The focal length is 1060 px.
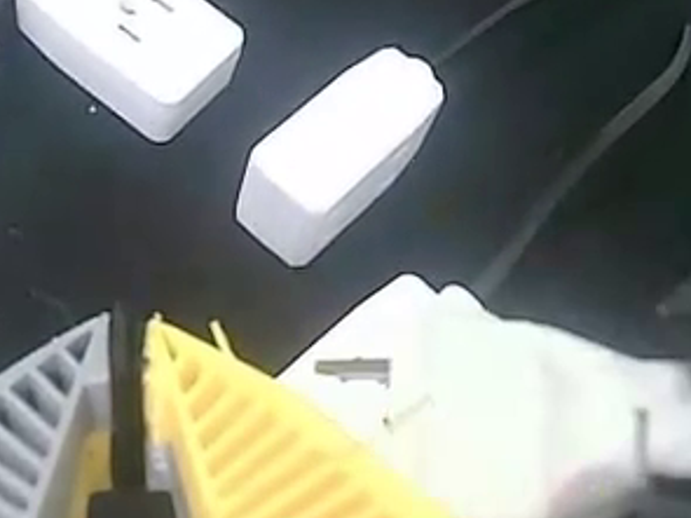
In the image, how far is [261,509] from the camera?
93 mm

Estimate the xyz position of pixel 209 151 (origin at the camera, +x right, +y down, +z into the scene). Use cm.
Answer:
(-3.2, -2.5, 24.8)

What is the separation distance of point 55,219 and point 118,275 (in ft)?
0.062

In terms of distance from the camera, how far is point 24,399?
109mm

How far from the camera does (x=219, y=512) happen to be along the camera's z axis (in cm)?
9.3

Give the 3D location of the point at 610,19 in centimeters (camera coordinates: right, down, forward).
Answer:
(7.3, -6.7, 30.3)

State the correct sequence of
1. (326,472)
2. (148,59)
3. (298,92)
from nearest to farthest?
(326,472) < (148,59) < (298,92)

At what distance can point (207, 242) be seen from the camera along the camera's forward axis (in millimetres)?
237

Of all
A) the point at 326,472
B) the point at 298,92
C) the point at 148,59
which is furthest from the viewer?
the point at 298,92

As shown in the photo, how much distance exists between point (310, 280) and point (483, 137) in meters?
0.064

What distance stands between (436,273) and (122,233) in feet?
0.240

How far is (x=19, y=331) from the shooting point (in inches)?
8.51

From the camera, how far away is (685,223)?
0.918 ft

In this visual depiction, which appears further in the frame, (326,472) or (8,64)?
(8,64)

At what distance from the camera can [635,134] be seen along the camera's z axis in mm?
288

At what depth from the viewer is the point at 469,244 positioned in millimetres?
258

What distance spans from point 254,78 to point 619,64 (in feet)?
0.340

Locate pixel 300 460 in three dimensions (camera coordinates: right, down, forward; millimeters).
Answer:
(-4, 18, 99)

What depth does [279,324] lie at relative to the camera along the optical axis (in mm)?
234

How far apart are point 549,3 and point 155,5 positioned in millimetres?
118

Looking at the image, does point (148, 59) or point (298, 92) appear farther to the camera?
point (298, 92)
